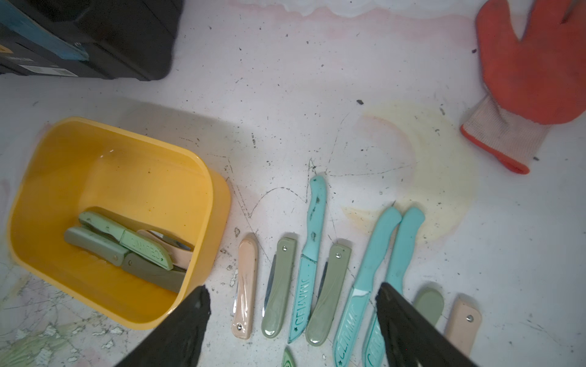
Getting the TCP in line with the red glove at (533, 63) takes 245 mm to the right and 94 mm up.
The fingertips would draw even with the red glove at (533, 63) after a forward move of 174 mm.
